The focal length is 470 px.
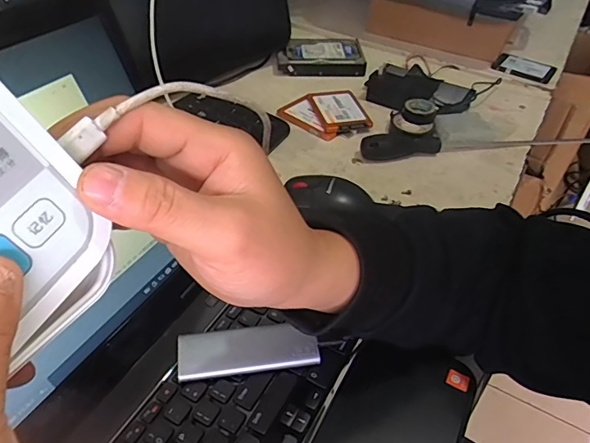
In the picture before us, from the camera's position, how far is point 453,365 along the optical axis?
35.5 cm

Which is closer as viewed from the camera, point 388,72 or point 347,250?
point 347,250

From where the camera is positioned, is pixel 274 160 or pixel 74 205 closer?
pixel 74 205

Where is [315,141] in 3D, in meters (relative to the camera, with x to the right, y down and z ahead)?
(0.028, -0.106, 0.619)

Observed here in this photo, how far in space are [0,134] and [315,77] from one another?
25.04 inches

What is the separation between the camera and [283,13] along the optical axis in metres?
0.757

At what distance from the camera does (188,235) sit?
0.595ft

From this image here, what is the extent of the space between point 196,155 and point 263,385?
0.669ft

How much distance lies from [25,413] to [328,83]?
601 mm

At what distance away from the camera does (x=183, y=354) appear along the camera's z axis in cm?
34.3

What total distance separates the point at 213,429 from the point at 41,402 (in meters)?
0.111

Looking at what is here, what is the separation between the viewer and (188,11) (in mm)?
664

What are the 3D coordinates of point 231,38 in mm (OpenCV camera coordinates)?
(-98, -282, 721)

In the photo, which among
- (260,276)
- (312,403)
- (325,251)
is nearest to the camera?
(260,276)

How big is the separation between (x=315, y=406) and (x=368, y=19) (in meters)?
0.806

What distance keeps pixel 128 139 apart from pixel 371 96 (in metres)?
0.546

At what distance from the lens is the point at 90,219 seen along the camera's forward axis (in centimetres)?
17.9

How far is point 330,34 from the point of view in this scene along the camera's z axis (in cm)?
87.9

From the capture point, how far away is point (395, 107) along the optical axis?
0.675 m

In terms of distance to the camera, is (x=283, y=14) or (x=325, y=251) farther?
(x=283, y=14)

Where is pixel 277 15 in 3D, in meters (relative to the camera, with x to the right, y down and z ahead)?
(-0.028, -0.331, 0.749)

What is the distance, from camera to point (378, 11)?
34.87 inches

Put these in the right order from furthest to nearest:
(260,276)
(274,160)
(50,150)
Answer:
(274,160), (260,276), (50,150)
